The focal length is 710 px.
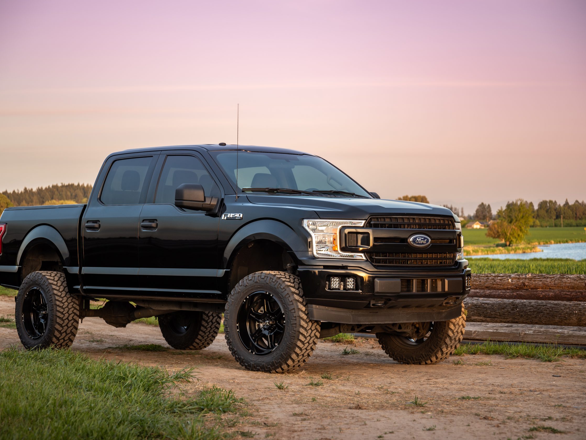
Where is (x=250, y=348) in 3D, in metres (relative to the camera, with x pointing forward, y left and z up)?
(7.03, 0.42, -1.28)

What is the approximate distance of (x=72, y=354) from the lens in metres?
7.29

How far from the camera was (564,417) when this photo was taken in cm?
498

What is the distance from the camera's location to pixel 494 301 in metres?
10.7

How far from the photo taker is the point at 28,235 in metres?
9.19

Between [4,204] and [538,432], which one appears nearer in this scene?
[538,432]

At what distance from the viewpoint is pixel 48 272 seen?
29.1 feet

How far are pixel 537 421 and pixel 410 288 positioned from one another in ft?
6.69

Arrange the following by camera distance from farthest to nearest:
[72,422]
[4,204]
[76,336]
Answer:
[4,204], [76,336], [72,422]

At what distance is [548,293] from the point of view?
11.4 meters

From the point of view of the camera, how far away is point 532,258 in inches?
1524

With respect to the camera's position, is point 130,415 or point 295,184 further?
point 295,184

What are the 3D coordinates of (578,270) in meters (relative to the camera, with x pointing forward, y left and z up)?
(21.00, -8.40, -1.47)

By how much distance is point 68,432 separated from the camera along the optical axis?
4.04 meters

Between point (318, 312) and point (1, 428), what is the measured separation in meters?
3.21

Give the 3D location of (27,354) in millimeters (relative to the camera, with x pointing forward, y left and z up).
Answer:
(7074, 2664, -1345)

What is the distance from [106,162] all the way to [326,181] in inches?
112

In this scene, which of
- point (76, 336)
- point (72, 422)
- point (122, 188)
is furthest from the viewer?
point (76, 336)

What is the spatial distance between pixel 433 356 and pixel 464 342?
2.23 metres

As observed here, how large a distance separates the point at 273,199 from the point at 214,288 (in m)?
1.13

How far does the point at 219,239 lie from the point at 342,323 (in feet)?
5.06

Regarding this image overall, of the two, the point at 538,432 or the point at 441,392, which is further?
the point at 441,392

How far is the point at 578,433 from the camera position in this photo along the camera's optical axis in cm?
454
